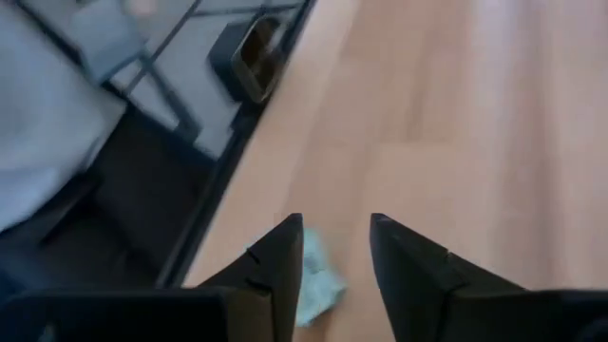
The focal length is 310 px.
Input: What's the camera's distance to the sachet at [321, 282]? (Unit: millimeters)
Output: 154
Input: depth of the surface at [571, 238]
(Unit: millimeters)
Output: 139
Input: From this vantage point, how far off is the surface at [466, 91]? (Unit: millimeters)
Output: 196
